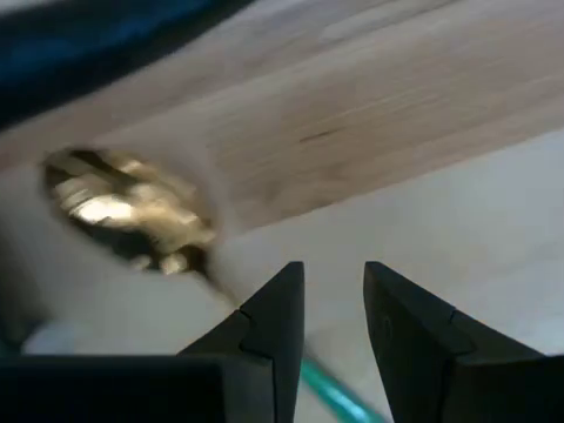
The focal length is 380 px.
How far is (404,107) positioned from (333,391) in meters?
0.114

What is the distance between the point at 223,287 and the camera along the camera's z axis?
140 mm

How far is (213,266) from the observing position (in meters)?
0.138

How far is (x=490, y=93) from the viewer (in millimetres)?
116

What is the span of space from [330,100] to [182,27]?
1.91 inches

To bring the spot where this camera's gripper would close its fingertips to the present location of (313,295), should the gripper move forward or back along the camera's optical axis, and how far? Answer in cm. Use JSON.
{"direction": "forward", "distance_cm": 3.2}

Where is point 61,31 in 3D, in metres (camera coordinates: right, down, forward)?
(-0.064, -0.053, 0.114)

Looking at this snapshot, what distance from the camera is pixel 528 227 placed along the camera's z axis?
5.12 inches

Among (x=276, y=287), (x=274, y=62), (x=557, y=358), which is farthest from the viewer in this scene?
(x=274, y=62)

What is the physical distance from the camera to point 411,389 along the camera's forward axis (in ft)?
0.235

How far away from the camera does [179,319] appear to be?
145 millimetres

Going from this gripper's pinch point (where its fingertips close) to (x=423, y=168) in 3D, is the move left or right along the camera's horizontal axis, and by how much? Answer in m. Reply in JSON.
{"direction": "right", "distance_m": 0.031}

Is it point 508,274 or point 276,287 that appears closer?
point 276,287

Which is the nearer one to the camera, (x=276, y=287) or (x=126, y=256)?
(x=276, y=287)

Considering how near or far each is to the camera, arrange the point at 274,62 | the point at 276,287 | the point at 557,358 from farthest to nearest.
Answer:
the point at 274,62, the point at 276,287, the point at 557,358

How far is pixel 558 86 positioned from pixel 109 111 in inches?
5.55

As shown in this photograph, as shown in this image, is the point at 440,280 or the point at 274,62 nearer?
the point at 274,62

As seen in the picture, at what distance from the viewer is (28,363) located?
0.036 m

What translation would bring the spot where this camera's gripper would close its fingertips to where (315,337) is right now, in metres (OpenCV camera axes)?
(-0.003, 0.029, 0.038)

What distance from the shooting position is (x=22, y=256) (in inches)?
5.42

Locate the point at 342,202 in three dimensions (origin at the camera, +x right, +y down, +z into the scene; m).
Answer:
(0.021, -0.003, 0.129)

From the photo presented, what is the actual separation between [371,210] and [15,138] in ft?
0.386

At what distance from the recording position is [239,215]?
0.131 m

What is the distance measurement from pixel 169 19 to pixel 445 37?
0.268ft

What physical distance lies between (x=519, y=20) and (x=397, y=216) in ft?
0.228

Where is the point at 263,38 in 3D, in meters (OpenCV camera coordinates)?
(-0.005, -0.051, 0.113)

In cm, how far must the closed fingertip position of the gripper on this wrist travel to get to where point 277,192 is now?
3.7
